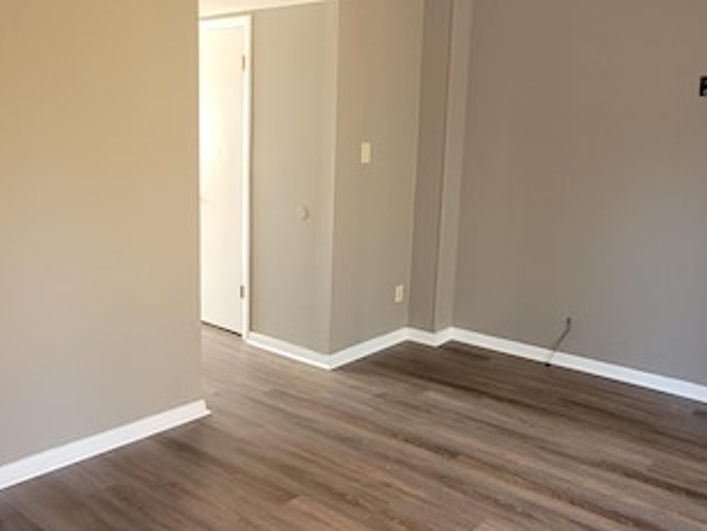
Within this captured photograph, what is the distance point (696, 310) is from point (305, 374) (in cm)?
205

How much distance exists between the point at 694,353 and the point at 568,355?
676 millimetres

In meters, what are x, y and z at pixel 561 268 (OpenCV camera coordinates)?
(1.18, 0.02, 3.82)

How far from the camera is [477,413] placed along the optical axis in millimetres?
3264

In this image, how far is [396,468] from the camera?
2.73m

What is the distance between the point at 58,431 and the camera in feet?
8.82

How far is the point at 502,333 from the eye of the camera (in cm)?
416

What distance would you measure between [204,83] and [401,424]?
7.92 ft

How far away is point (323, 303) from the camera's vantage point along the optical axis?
381 centimetres

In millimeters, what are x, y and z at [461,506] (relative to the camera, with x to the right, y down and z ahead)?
(386, 857, 2451)

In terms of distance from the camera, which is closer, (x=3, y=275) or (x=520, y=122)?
(x=3, y=275)

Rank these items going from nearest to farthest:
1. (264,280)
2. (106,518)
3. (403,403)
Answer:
(106,518), (403,403), (264,280)

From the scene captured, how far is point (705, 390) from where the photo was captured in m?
3.43

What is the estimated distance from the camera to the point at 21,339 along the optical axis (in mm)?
2523

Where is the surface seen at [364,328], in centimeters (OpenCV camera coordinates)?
(7, 37, 405)

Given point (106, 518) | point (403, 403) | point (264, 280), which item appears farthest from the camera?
point (264, 280)

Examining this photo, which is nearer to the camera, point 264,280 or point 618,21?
point 618,21

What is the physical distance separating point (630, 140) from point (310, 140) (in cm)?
168

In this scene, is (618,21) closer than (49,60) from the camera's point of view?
No

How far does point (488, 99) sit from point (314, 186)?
1155 millimetres

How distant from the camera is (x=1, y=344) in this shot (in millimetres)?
2471

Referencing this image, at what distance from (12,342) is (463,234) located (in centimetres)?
258

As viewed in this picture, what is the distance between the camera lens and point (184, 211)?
115 inches
